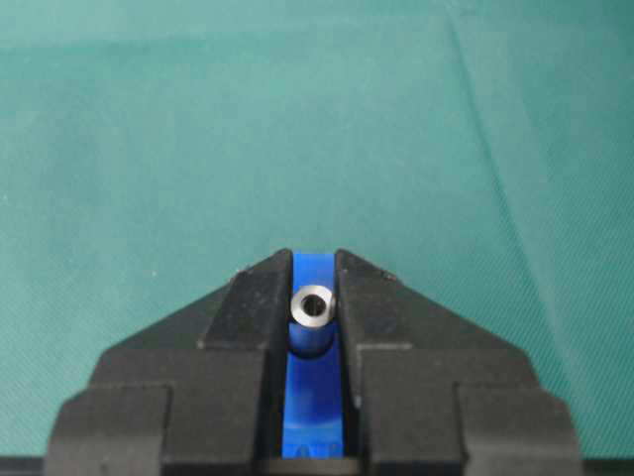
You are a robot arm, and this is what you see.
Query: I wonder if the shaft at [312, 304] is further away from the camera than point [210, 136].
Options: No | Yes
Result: No
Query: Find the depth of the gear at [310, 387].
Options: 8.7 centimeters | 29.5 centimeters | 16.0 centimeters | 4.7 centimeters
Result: 16.0 centimeters
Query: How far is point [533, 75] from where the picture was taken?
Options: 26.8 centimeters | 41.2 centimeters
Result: 26.8 centimeters
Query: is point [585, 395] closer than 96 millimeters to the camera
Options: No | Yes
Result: No
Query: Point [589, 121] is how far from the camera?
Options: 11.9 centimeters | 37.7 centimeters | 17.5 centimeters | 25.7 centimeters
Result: 25.7 centimeters
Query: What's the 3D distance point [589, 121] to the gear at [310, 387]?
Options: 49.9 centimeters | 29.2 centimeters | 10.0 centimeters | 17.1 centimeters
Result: 17.1 centimeters
